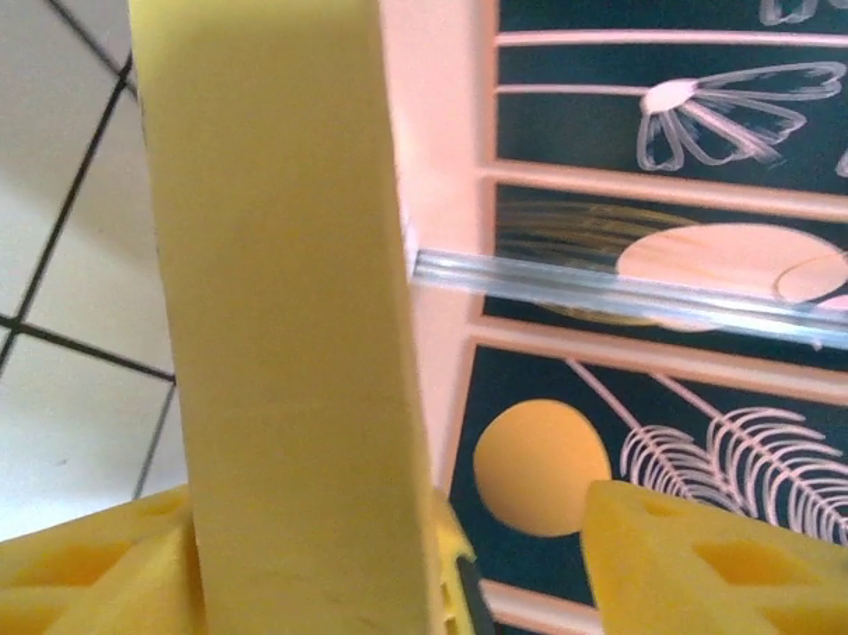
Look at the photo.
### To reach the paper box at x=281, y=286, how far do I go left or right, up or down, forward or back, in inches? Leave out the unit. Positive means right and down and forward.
[-1, -2, -1]

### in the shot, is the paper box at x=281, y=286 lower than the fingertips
no

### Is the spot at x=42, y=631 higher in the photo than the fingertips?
no

